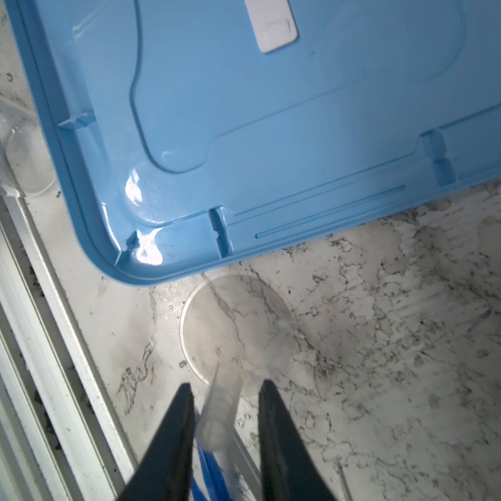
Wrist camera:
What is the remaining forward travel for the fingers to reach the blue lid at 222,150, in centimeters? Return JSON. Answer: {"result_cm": 8.3}
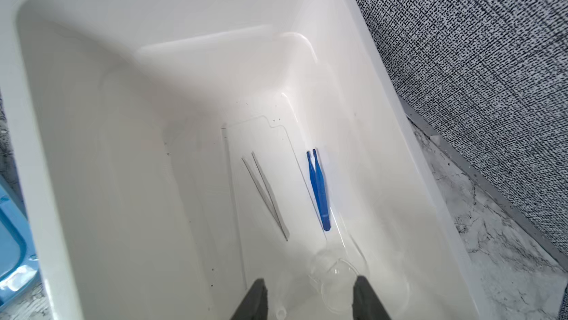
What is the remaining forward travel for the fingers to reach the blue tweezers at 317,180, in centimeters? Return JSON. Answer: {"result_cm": 21.2}
